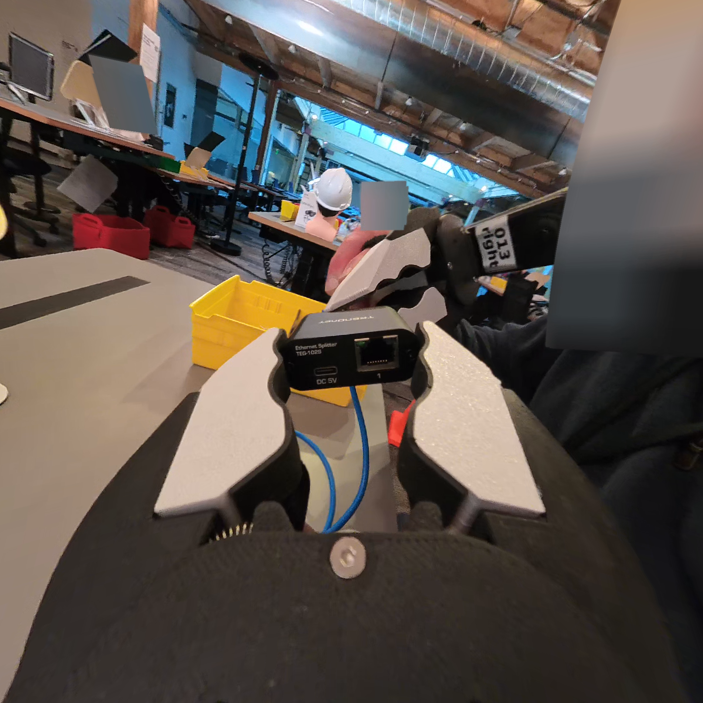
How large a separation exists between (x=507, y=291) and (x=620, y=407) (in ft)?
8.753

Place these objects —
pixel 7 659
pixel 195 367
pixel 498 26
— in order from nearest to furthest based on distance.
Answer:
pixel 7 659
pixel 195 367
pixel 498 26

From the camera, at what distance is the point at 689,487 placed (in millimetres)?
203

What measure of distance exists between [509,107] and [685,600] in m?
4.725

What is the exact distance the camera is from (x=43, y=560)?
0.725 feet

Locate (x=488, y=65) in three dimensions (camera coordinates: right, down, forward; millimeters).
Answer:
(1325, -2774, 2903)

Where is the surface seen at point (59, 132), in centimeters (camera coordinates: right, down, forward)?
(-168.5, -125.9, 170.8)

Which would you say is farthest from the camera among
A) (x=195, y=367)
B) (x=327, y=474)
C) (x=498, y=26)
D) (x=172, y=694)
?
(x=498, y=26)

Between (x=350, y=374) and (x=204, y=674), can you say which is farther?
(x=350, y=374)

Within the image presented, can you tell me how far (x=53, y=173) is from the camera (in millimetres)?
4131

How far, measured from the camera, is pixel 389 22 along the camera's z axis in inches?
112.62

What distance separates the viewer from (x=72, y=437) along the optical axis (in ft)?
1.010

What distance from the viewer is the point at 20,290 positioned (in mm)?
490

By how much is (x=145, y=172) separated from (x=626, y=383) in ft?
11.713

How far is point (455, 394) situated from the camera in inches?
3.46

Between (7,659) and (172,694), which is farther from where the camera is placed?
(7,659)

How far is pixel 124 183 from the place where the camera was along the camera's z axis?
8.651 feet

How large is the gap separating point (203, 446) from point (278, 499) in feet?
0.075

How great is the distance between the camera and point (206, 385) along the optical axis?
9.1 centimetres

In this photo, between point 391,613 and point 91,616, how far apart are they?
4.6cm

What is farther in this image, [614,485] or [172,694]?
[614,485]

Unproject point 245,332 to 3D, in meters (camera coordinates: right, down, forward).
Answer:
(-0.157, -0.027, 0.441)

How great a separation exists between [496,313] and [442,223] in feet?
9.582
